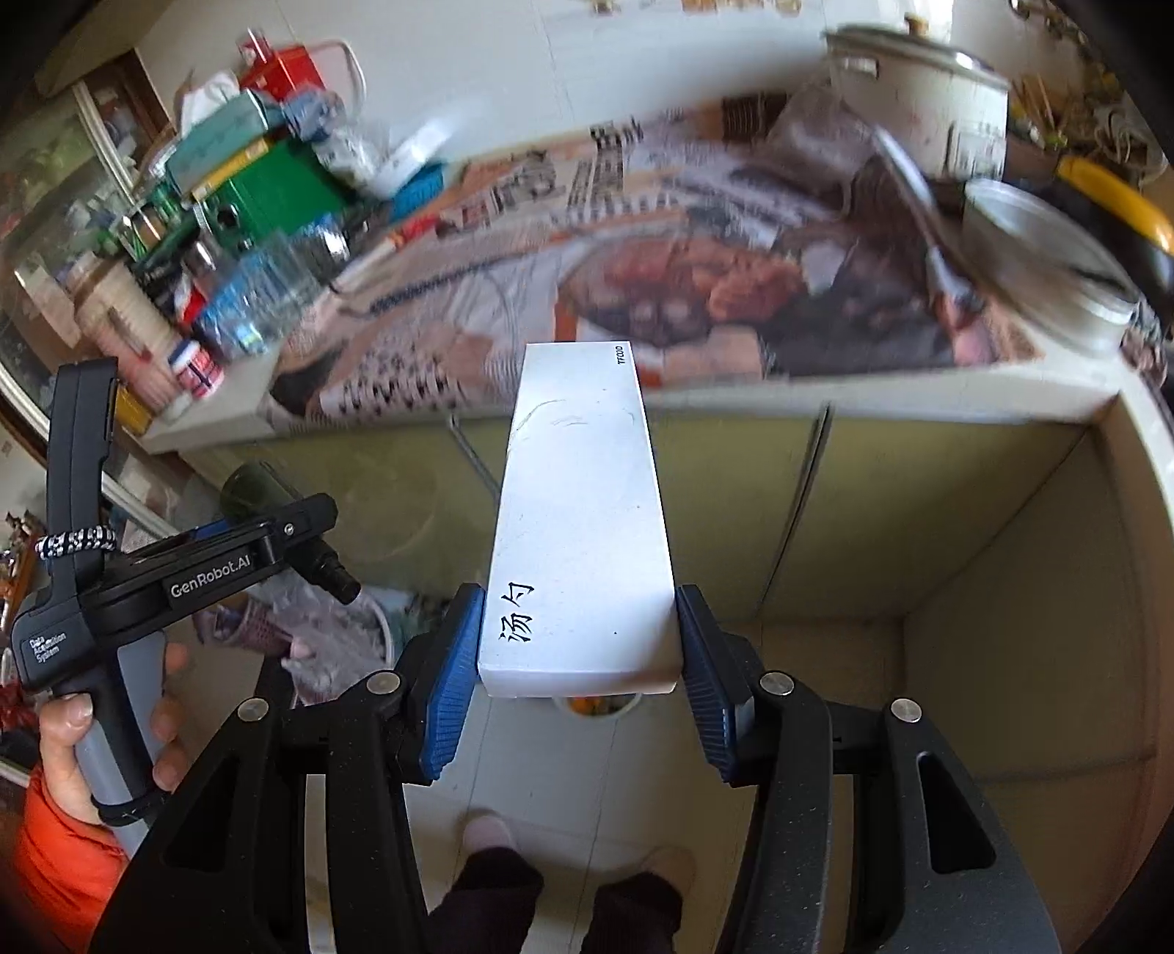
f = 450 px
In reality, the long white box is 0.05 m wide.
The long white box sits 0.13 m from the camera.
